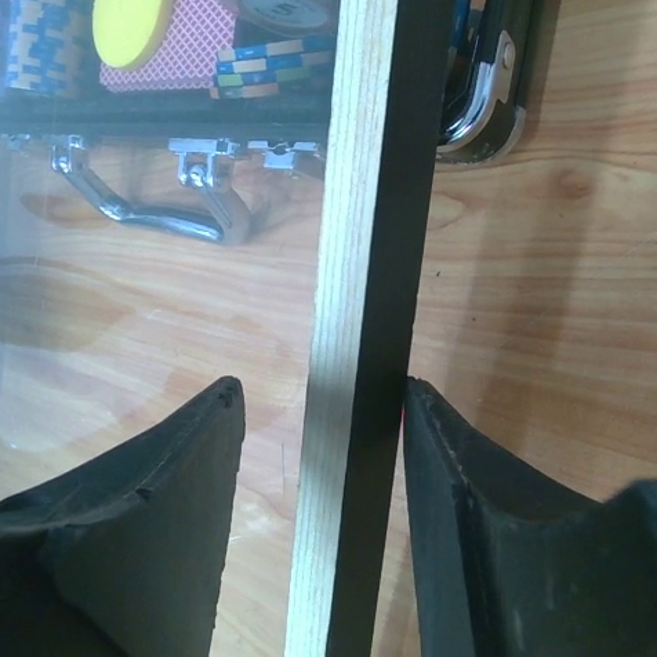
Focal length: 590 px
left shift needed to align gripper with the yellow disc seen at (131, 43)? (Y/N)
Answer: Y
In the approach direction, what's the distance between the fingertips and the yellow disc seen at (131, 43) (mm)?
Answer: 151
